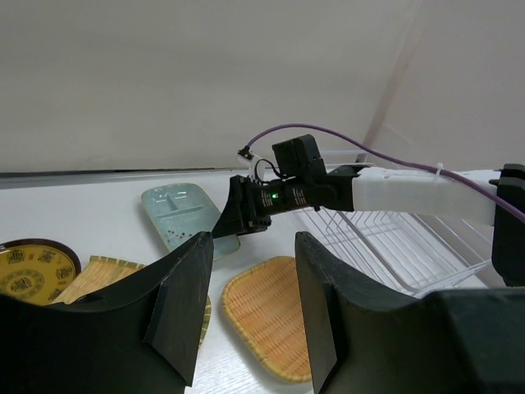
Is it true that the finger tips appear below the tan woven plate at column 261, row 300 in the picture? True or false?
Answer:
False
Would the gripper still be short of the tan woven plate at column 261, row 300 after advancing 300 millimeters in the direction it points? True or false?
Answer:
False
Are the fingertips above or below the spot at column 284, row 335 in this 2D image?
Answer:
Above
